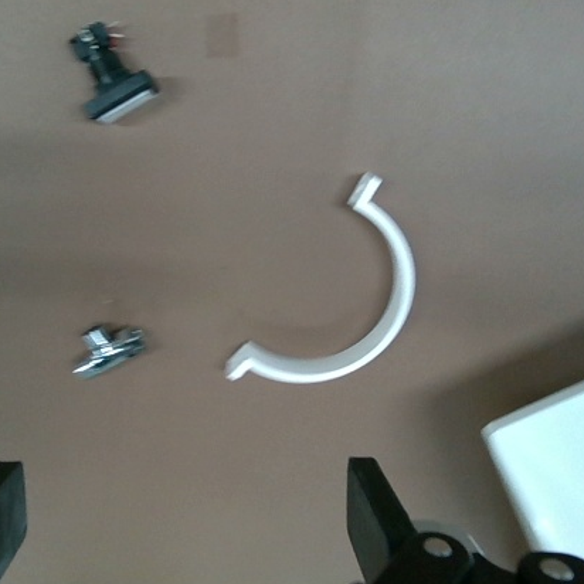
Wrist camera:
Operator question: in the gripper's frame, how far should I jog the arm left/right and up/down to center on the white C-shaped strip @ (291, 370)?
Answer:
Right by 0.065 meters; down by 0.051 meters.
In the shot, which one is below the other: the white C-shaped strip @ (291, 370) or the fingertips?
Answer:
The fingertips.
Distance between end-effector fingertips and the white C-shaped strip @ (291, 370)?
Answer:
About 0.299 meters.
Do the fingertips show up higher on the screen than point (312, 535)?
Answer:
Yes.
